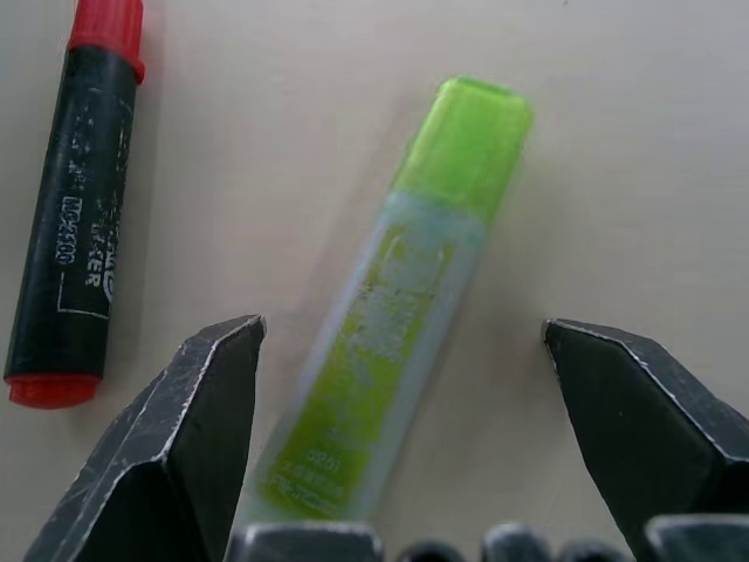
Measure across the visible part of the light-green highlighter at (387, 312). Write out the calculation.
Real span ≈ 2.4 cm
Endpoints: (346, 293), (444, 339)
Span in pixels = sqrt((444 - 346)^2 + (339 - 293)^2) = 108 px
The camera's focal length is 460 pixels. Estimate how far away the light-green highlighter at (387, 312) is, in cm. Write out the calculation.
Distance = focal length * real span / span in pixels = 460 * 2.4 / 108 = 10.2 cm
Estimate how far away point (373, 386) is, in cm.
9.7
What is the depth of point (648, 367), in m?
0.070
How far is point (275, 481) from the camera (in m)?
0.092
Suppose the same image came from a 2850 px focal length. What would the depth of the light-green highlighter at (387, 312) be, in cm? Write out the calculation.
Distance = focal length * real span / span in pixels = 2850 * 2.4 / 108 = 63.3 cm
